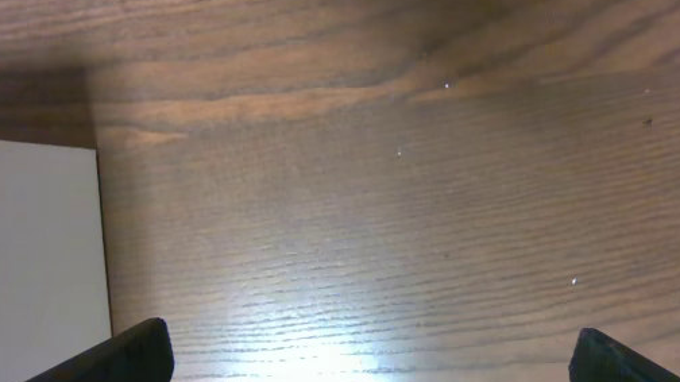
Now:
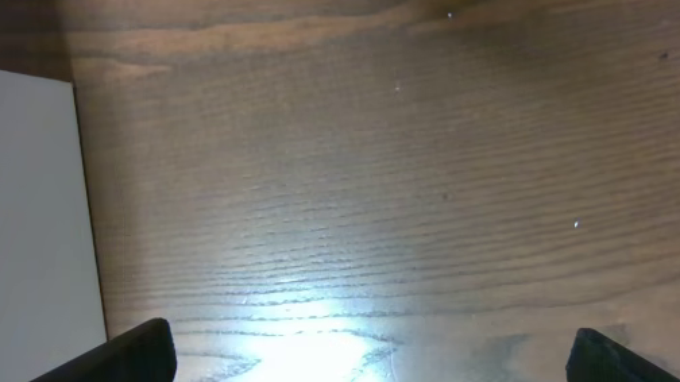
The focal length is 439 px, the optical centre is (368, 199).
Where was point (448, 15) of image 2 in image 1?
[445, 86]
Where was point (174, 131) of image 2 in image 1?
[189, 194]
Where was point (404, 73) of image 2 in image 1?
[405, 139]
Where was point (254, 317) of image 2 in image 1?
[262, 374]
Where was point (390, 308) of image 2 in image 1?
[395, 364]
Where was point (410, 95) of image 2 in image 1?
[412, 159]
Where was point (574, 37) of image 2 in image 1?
[563, 104]
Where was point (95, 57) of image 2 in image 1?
[117, 126]
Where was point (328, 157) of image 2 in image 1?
[334, 217]
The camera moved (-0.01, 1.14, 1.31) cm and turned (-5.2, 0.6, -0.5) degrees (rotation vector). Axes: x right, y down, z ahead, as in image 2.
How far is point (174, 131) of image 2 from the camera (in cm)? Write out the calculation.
Match in image 1: (189, 194)
Lens distortion: small
Without the rotation = (189, 194) rotated by (5.2, -0.6, 0.5) degrees = (183, 152)
Disparity in y = 152 − 131 = 21 px
Pixels from centre = 152 − 199 = -47 px
Depth = (focal length × move down − pixels from centre × move ahead) / disparity = (439 × 1.14 − (-47) × 1.31) / 21 = (500.46 − (-61.57)) / 21 = 562.03 / 21 = 26.8 cm
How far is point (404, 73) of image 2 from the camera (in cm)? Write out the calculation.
Match in image 1: (405, 139)
Lens distortion: small
Without the rotation = (405, 139) rotated by (5.2, -0.6, 0.5) degrees = (402, 98)
Disparity in y = 98 − 73 = 25 px
Pixels from centre = 98 − 199 = -101 px
Depth = (focal length × move down − pixels from centre × move ahead) / disparity = (439 × 1.14 − (-101) × 1.31) / 25 = (500.46 − (-132.31)) / 25 = 632.77 / 25 = 25.3 cm
